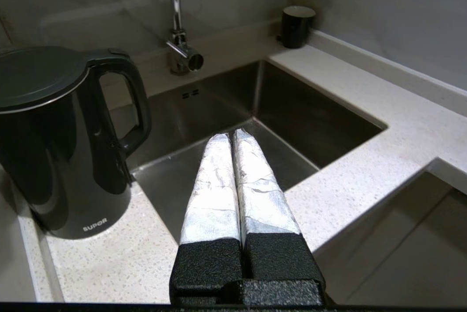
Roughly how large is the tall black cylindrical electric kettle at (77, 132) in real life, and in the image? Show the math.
Physical size ≈ 23.5 cm
Endpoints: (9, 52), (129, 192)
Apparent size = sqrt((129 - 9)^2 + (192 - 52)^2) = 184 px
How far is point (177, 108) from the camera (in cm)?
76.4
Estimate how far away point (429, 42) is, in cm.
62.5
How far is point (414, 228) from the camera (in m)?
0.652
